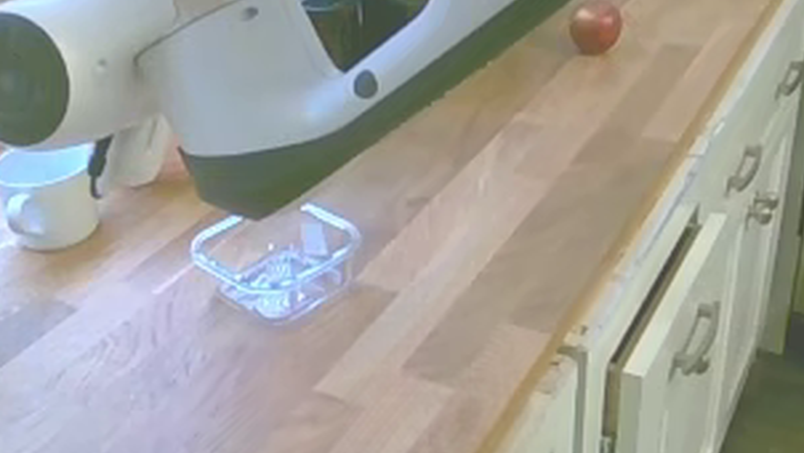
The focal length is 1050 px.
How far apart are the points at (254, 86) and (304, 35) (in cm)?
4.4
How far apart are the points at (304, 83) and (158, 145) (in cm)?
24.3
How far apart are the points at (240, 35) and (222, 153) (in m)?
0.063
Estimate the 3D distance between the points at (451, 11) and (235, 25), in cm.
12.6
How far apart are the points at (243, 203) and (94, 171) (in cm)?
18.0
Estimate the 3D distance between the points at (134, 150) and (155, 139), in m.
0.038
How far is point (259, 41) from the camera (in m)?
0.552
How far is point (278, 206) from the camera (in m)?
0.571
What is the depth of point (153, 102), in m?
0.645
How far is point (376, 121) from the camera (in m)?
0.525
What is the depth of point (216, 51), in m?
0.548
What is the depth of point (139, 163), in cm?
74.2
